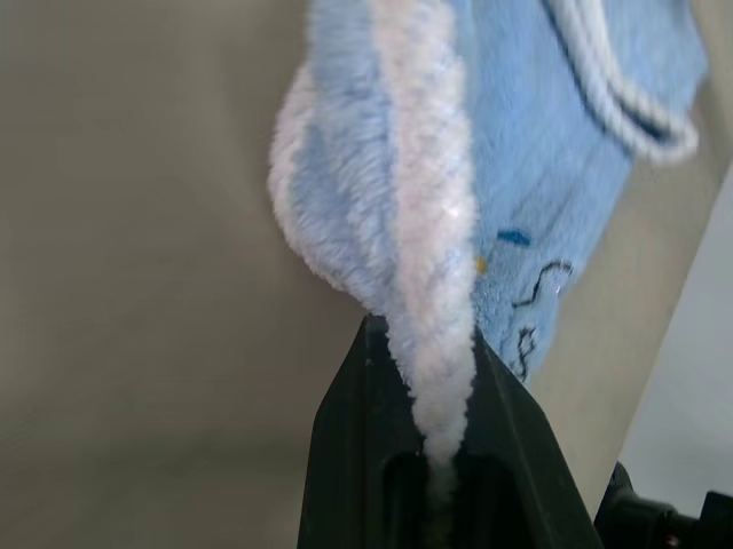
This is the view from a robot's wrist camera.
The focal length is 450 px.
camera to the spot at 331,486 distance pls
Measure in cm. 5.6 cm.
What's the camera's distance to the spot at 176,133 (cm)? 8.8 cm.
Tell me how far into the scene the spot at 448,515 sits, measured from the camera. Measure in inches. 2.4 in.
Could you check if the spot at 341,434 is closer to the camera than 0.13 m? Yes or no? Yes.
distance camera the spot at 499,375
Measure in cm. 6.7 cm.
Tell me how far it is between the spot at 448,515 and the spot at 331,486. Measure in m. 0.018 m.
